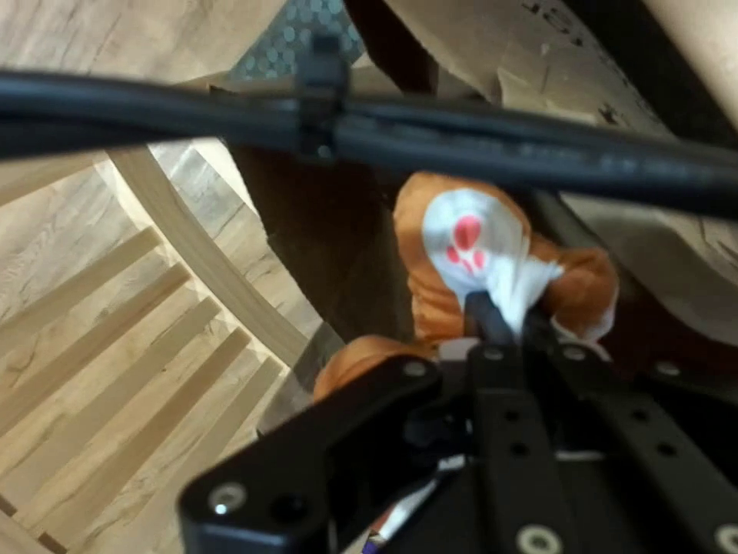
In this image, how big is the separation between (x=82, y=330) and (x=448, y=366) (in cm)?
44.5

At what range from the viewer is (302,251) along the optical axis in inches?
9.66

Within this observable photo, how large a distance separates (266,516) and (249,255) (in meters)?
1.246

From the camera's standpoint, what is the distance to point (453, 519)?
83 mm

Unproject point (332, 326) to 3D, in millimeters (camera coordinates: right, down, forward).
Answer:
(-16, 22, 251)

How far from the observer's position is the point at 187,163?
1.258m

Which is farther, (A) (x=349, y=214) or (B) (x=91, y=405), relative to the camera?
(B) (x=91, y=405)

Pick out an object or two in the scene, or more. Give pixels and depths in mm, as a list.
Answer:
- doll [419,231]: 168 mm

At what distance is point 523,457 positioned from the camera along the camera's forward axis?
0.283 feet

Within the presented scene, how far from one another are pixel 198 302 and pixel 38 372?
16.9 centimetres

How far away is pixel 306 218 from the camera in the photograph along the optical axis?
246mm

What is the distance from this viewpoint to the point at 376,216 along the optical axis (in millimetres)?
270

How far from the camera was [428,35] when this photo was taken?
0.626 ft

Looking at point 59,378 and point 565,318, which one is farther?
point 59,378

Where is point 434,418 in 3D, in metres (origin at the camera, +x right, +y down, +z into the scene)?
(0.014, 0.030, 0.120)

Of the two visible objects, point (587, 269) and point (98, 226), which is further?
point (98, 226)

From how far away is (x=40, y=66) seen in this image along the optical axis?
50.94 inches

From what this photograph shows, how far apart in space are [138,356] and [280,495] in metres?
0.467
